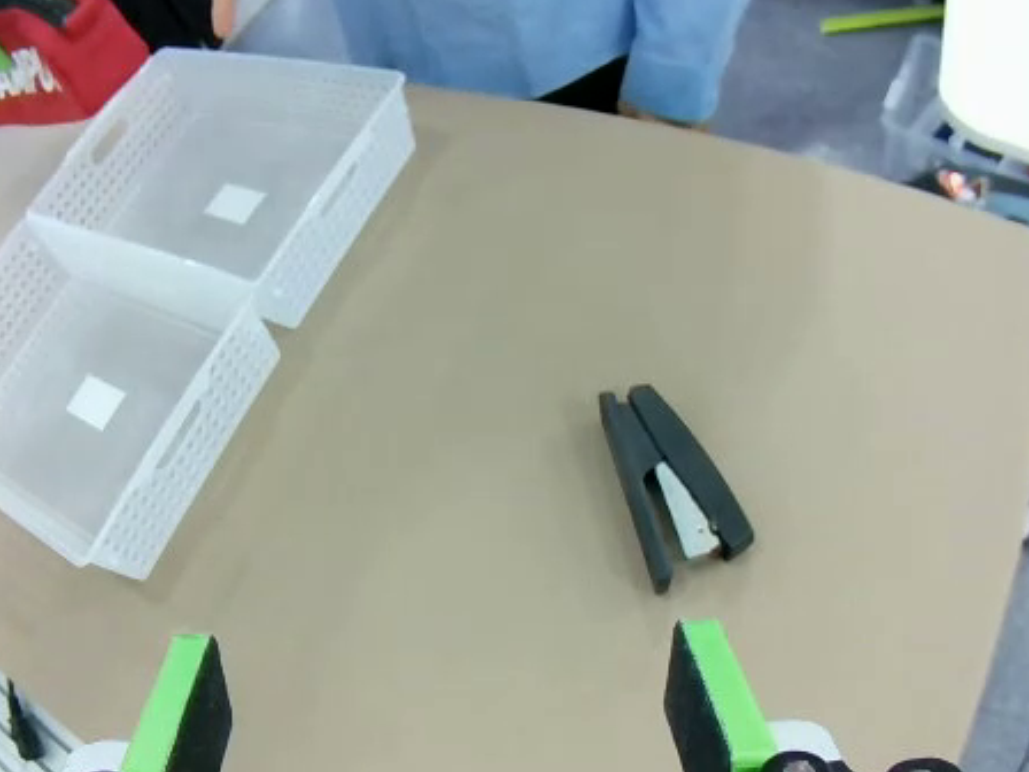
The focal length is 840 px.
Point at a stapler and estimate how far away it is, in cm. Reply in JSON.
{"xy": [660, 462], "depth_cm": 46.5}
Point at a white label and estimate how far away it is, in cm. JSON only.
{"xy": [95, 405], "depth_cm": 63.3}
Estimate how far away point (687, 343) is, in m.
0.521
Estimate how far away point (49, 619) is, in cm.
55.7
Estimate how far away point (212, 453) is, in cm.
57.1
